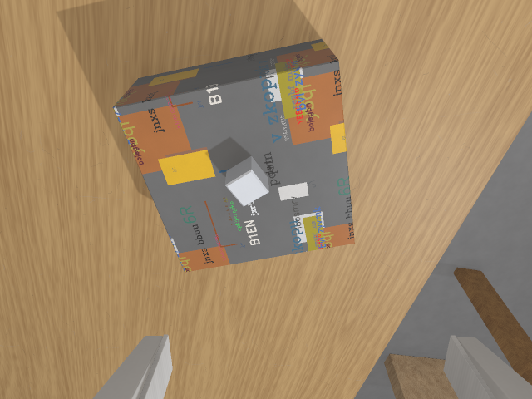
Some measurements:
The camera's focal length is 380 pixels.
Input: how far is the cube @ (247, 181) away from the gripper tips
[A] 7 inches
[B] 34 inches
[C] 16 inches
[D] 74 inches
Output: [A] 7 inches
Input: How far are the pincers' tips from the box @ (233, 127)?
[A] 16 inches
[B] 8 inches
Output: [B] 8 inches
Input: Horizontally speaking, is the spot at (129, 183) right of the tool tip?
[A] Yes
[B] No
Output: [B] No
